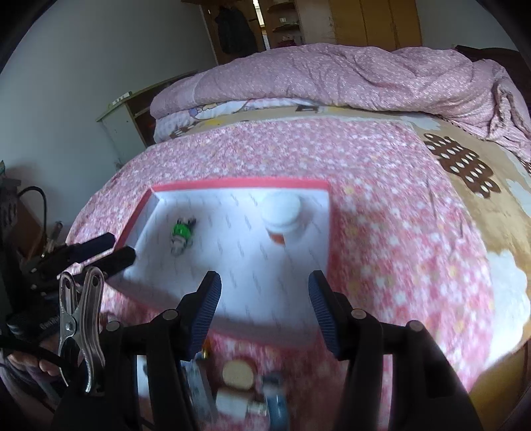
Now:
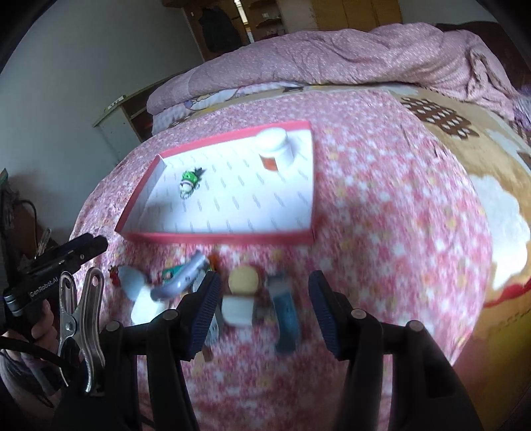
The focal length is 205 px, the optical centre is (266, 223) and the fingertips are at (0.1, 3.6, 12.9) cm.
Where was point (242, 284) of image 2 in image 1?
[236, 379]
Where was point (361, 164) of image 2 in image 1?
[383, 249]
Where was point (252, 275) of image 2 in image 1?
[246, 371]
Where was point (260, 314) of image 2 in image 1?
[253, 409]
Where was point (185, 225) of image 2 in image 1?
[175, 292]
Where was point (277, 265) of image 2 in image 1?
[273, 362]
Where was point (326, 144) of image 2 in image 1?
[344, 211]
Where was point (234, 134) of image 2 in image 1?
[237, 180]
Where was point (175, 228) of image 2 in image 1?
[165, 293]
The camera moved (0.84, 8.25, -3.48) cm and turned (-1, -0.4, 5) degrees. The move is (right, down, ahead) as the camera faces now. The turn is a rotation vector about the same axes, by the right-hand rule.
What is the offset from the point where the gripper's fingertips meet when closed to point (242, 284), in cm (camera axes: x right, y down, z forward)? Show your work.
Same point in image 1: (236, 379)
Lens distortion: too large to triangulate
Estimated depth ≈ 17.9 cm
Right of the camera ≈ -2.1 cm
Down from the camera ≈ 5.6 cm
Offset = (right, down, depth) − fingertips = (-2.1, 5.6, 17.9) − (0.1, 3.6, 12.9) = (-2.2, 2.0, 5.0) cm
Between the fingers? no
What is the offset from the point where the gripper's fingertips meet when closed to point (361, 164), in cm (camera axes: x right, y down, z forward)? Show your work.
Same point in image 1: (383, 249)
Lens distortion: too large to triangulate
Estimated depth ≈ 21.4 cm
Right of the camera ≈ 11.2 cm
Down from the camera ≈ -6.9 cm
Offset = (right, down, depth) − fingertips = (11.2, -6.9, 21.4) − (0.1, 3.6, 12.9) = (11.1, -10.5, 8.5) cm
Between the fingers? no
